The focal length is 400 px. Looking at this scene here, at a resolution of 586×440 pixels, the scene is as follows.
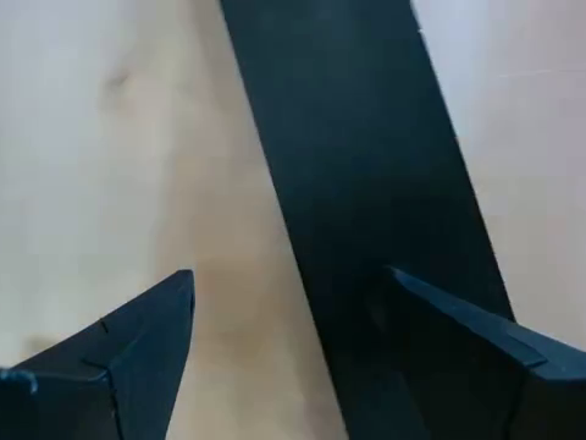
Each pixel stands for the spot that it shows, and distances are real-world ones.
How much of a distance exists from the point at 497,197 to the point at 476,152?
0.042 ft

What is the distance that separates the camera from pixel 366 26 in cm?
10.7

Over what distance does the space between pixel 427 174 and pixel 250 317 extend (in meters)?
0.06

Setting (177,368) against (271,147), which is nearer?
(177,368)

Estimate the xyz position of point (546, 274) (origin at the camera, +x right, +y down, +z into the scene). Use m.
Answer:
(0.063, 0.014, 0.105)

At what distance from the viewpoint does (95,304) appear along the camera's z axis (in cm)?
11.9

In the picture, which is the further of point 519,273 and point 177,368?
point 519,273

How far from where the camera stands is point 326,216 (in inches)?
4.26

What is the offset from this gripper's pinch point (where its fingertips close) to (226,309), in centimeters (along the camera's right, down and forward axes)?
(-2.0, 0.8, 0.5)

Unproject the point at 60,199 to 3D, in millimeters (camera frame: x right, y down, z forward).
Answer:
(-74, -6, 119)

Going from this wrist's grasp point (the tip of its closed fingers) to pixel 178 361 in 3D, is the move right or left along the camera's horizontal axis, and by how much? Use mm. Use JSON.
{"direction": "left", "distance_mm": 25}

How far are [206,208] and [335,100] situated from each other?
0.153 ft

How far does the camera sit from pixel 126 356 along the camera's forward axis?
5.8cm

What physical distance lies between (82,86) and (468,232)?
0.12 m

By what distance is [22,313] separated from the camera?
122 millimetres

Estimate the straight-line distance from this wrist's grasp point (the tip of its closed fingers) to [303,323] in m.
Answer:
0.01

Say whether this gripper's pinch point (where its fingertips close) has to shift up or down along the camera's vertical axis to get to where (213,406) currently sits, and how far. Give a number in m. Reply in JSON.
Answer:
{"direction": "down", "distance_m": 0.037}

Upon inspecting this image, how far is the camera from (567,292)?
0.10 meters

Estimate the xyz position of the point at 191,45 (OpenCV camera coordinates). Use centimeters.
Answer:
(-3.0, -5.1, 11.3)

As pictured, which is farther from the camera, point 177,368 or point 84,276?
point 84,276

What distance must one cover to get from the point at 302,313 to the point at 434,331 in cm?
4.0

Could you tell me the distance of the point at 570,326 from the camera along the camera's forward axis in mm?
105

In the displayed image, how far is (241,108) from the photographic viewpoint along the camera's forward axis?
112 millimetres

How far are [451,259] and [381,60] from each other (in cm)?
5.5

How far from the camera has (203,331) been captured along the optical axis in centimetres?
11.6
